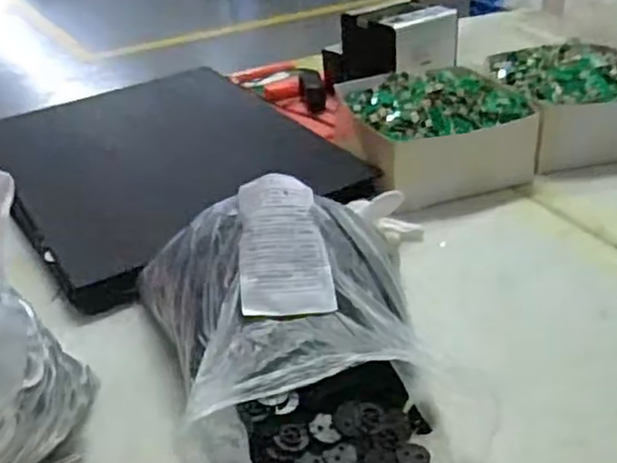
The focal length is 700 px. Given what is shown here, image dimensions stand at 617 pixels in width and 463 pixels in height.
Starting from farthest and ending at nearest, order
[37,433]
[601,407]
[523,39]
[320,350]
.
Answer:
1. [523,39]
2. [601,407]
3. [320,350]
4. [37,433]

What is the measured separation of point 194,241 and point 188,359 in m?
0.111

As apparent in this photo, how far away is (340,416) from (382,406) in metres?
0.034

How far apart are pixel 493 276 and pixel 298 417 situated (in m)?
0.278

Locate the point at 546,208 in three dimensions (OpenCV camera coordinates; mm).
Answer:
(286, -26, 821)

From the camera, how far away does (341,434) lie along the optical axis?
0.518 m

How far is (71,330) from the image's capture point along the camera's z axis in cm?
66.5

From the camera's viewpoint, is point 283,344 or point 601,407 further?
point 601,407

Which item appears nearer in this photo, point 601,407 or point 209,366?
point 209,366

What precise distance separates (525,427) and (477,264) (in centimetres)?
23.1

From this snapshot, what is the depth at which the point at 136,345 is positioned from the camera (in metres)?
0.657

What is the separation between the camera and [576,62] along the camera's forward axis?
3.126ft

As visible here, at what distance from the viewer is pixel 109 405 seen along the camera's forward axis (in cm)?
58.8

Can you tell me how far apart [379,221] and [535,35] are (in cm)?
80.0

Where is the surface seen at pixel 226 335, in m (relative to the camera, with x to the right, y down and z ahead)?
(-0.058, 0.076, 0.503)

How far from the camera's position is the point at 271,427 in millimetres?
512

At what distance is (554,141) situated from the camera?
2.840ft

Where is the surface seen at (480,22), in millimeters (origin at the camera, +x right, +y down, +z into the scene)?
(371, -446, 1512)

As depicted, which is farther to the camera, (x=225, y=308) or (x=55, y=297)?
(x=55, y=297)

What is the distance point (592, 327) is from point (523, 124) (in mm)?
318

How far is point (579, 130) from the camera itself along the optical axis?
0.861 metres

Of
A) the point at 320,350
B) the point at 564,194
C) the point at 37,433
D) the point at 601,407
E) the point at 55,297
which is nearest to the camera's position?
the point at 37,433

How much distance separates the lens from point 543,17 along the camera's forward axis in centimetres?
137.5
